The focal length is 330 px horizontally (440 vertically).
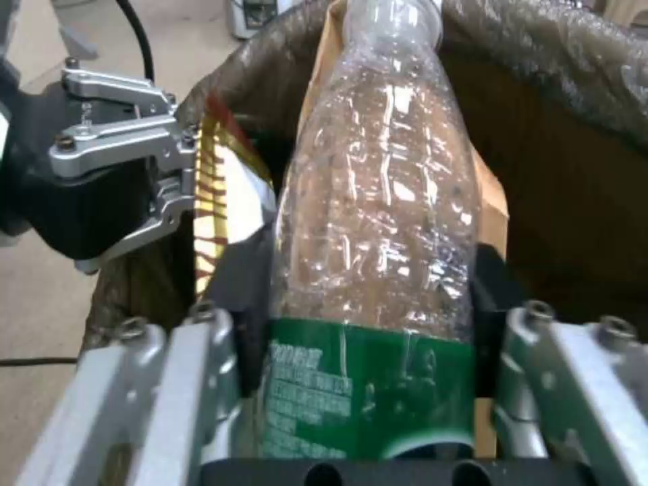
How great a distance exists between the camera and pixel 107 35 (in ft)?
5.830

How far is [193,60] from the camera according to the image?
1.526 m

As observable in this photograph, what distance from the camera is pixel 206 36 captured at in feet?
5.569

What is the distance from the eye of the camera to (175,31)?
1775 mm

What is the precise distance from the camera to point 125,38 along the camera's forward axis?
1.738 m

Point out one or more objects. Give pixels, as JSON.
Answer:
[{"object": "clear plastic bottle", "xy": [379, 202]}]
